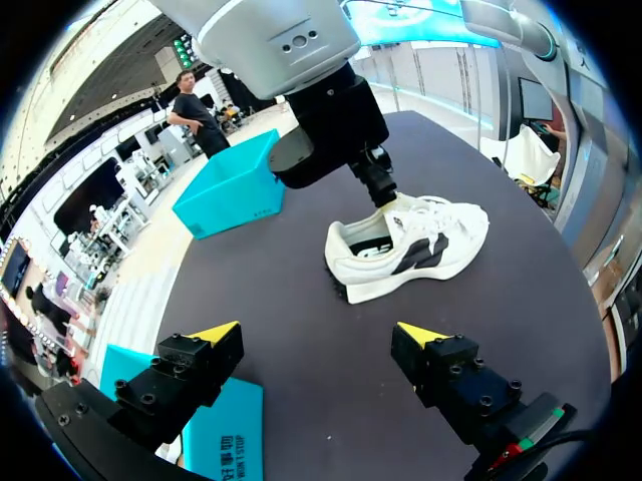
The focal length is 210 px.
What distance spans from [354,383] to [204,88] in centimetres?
872.6

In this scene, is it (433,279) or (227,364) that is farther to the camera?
(433,279)

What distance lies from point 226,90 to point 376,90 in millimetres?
5183

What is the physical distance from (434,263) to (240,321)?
1.118 feet

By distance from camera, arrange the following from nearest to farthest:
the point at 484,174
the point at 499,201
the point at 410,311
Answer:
the point at 410,311 → the point at 499,201 → the point at 484,174

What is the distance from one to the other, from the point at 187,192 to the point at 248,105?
775.8 cm

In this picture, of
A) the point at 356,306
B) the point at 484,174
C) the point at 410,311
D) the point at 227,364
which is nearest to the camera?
the point at 227,364

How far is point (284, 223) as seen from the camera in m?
0.504

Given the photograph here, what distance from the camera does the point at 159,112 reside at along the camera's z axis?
4.606 m

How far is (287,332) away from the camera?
316mm

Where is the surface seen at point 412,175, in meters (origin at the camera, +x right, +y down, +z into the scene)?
(0.240, -0.179, 0.486)

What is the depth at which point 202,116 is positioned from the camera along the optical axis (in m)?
1.593

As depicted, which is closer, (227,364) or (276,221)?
(227,364)

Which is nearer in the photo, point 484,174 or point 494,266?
point 494,266

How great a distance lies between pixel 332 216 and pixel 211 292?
0.323 m

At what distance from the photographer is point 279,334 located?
12.50 inches

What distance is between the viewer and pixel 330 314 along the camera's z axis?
31.7 centimetres

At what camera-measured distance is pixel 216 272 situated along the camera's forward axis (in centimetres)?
46.5

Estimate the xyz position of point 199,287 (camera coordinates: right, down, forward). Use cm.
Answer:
(-29.1, 10.1, 45.0)

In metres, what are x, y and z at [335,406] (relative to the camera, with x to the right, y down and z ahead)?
(0.022, 0.211, 0.219)

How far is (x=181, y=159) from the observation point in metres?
5.813

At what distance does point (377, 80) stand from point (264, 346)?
7196 millimetres

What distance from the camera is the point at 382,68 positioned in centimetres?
426.4
